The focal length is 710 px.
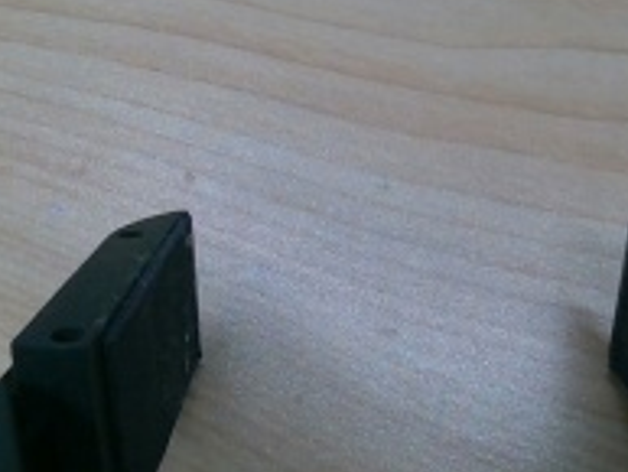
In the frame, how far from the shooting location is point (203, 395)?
103 mm

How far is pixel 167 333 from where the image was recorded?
8.3 cm

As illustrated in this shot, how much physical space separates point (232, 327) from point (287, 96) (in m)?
0.045

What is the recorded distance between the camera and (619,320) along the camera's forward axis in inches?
3.76

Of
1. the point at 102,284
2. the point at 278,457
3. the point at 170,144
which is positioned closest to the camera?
the point at 102,284

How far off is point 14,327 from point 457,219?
7.1 cm

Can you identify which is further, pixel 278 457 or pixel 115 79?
pixel 115 79

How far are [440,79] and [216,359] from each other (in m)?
0.065

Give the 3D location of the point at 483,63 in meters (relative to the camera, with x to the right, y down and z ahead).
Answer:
(0.032, -0.032, 0.131)

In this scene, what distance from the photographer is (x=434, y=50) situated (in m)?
0.133

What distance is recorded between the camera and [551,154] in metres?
0.120

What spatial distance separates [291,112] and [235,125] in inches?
0.40

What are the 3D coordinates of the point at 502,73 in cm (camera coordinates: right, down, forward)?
(3.5, -3.0, 12.9)

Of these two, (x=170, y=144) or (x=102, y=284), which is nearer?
(x=102, y=284)

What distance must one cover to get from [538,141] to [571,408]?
47mm

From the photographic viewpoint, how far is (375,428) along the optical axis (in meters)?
0.099

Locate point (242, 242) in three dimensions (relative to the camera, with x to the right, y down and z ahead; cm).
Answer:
(-1.1, 0.1, 11.5)

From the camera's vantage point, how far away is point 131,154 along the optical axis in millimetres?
124

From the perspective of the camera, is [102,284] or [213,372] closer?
[102,284]

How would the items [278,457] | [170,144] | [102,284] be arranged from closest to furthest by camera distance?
1. [102,284]
2. [278,457]
3. [170,144]

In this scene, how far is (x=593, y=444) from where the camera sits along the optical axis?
96mm

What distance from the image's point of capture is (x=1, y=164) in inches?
4.89

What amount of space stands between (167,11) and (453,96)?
5.9cm
